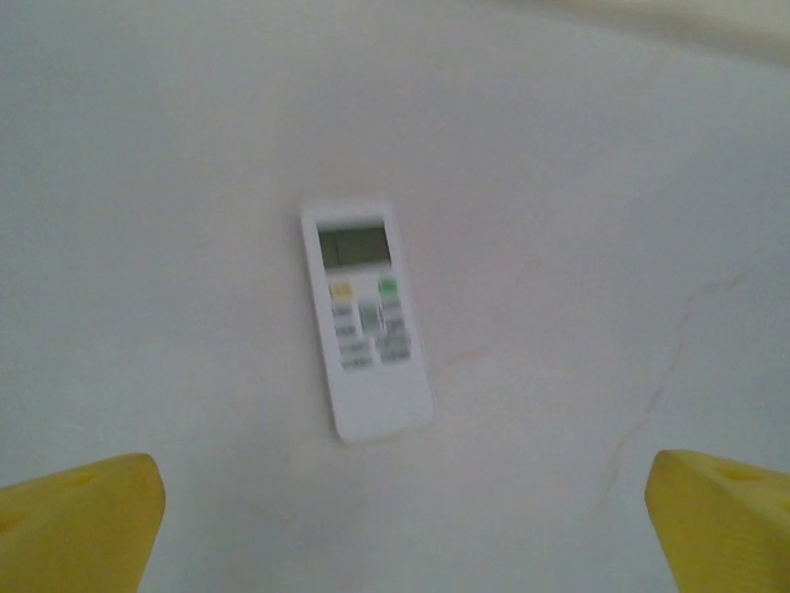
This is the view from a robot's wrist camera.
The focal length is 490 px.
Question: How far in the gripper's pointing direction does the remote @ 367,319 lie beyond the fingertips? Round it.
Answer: Around 17 centimeters

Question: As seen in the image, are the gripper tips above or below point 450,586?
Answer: Above

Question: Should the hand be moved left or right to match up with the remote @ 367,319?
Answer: Left

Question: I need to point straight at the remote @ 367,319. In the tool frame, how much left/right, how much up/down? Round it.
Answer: Left 2 centimeters, down 6 centimeters

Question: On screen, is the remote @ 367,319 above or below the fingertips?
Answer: Above

